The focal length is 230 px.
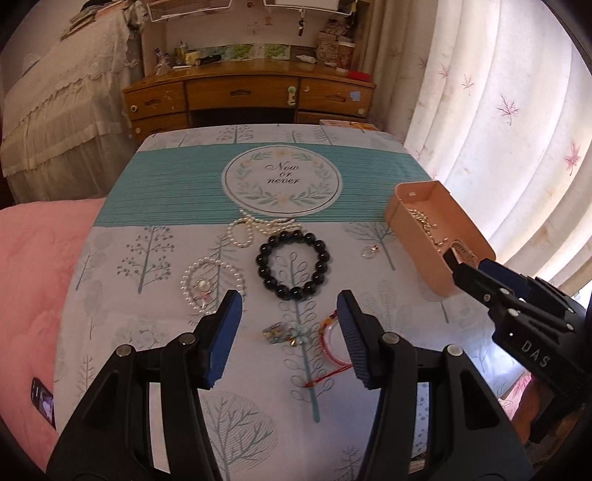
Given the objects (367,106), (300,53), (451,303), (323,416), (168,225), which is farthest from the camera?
(300,53)

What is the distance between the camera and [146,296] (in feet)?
0.718

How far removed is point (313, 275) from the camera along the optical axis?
0.812 feet

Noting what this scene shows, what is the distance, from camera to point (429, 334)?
213mm

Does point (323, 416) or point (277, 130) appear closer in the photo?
point (323, 416)

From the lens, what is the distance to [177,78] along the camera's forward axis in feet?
2.433

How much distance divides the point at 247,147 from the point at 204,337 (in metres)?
0.424

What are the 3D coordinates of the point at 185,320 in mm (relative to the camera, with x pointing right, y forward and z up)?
(-110, 209, -94)

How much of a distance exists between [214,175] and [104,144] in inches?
38.16

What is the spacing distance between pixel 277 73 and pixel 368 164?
669 millimetres

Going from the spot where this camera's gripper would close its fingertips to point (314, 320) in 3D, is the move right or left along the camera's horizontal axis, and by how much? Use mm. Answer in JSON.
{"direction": "right", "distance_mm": 25}

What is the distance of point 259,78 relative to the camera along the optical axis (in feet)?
2.625

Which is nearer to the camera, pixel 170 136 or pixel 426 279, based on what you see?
pixel 426 279

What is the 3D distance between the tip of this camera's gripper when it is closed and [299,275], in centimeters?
12.9

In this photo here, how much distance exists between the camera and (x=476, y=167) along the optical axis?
0.397 metres

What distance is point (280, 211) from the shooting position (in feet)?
1.065

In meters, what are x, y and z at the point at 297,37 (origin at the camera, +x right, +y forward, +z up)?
(0.044, 1.027, 1.207)

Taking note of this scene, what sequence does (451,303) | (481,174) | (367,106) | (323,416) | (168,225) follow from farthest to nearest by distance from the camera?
1. (367,106)
2. (481,174)
3. (168,225)
4. (451,303)
5. (323,416)

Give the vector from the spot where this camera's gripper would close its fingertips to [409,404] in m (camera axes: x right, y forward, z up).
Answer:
(0.033, -0.088, -0.013)

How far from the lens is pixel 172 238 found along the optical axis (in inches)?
10.89

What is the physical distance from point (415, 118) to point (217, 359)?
2.941ft

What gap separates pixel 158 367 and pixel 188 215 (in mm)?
273

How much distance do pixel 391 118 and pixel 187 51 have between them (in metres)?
1.255

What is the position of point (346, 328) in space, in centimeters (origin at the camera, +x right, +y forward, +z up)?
(2.7, 9.9, -4.6)

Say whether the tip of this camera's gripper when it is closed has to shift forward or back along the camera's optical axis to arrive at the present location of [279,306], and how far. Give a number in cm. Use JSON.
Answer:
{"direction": "forward", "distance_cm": 10.1}

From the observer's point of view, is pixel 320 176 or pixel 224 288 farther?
pixel 320 176

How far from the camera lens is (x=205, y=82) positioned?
30.86 inches
